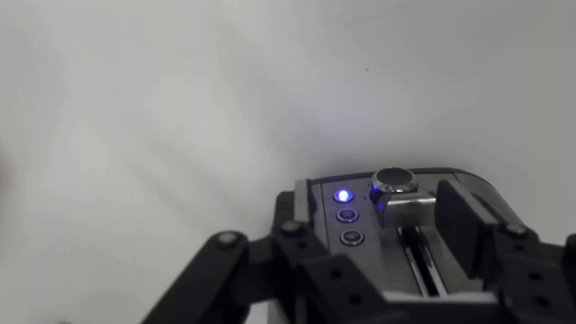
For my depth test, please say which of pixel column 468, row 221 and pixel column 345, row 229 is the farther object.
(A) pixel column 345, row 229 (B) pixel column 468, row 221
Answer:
(A) pixel column 345, row 229
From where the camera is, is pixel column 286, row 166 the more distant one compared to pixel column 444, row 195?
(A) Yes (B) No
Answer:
(A) Yes
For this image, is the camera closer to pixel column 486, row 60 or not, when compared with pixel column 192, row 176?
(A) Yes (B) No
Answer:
(A) Yes
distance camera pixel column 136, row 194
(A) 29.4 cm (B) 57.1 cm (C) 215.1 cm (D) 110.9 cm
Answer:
(A) 29.4 cm
